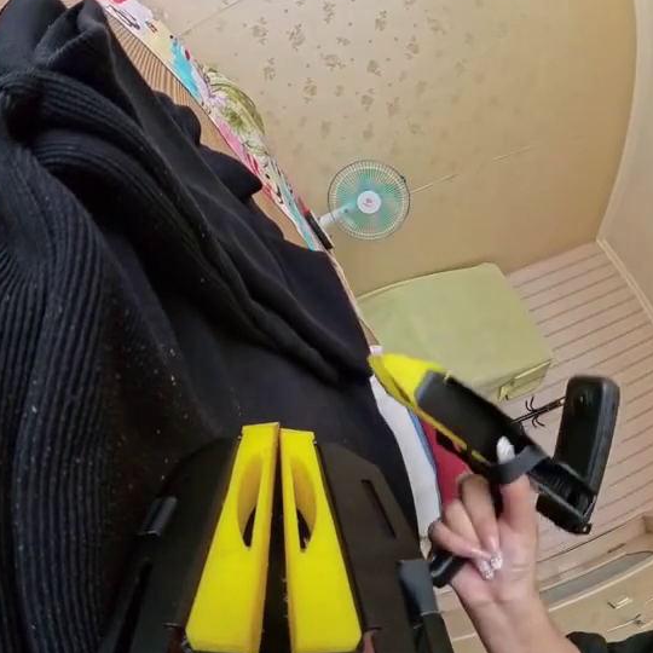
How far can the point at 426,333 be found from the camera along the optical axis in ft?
9.926

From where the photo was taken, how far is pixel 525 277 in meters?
3.553

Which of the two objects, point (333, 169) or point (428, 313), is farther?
point (428, 313)

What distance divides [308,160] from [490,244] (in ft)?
6.261

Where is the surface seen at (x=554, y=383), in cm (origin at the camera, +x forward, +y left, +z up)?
(305.7, -231.7, -41.0)

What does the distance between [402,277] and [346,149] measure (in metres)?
1.426

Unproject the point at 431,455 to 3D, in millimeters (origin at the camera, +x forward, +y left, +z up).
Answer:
(695, -236, -268)

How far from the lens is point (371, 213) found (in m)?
1.991

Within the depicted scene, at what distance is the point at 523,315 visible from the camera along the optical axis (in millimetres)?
2924

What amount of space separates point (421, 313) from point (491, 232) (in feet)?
3.240

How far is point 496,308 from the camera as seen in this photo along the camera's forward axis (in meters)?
2.974

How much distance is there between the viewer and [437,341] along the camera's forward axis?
117.22 inches

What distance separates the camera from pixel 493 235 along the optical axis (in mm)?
2968

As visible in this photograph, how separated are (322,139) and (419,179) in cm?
76.1

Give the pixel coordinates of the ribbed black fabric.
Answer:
[96,353]

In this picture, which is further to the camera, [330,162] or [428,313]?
[428,313]

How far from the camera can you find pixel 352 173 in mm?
1888
